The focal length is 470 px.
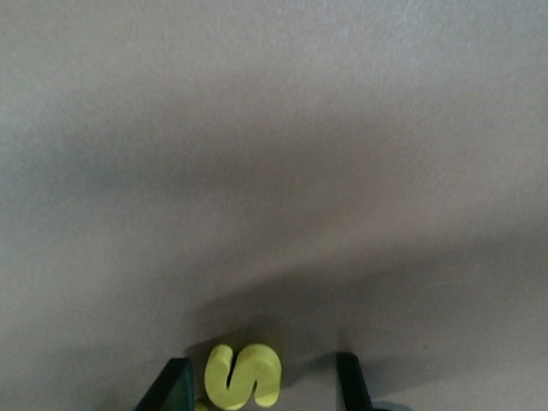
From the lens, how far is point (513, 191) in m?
0.133

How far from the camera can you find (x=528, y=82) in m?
0.124

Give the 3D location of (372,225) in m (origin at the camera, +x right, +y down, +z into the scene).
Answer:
(0.030, 0.006, 0.139)

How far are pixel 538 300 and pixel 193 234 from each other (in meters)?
0.110

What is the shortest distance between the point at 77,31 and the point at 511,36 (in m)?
0.117

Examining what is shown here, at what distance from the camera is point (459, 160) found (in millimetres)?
132

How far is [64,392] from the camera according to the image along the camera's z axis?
0.538ft

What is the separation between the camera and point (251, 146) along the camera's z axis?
13.5 centimetres

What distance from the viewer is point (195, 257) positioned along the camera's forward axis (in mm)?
146

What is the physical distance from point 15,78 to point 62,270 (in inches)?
2.32

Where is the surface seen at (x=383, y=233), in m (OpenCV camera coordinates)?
(0.033, 0.008, 0.140)

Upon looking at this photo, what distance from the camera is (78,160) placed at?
0.139m

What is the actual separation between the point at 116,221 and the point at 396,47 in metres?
0.096

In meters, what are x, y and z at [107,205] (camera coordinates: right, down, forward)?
(-0.050, 0.000, 0.143)

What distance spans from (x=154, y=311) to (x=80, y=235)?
3.3 centimetres

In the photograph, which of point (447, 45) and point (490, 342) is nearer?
point (447, 45)

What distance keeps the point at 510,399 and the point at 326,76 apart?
4.86 inches

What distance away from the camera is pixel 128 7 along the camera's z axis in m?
0.126

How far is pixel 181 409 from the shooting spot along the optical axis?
149 mm

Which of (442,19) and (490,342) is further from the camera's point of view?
(490,342)
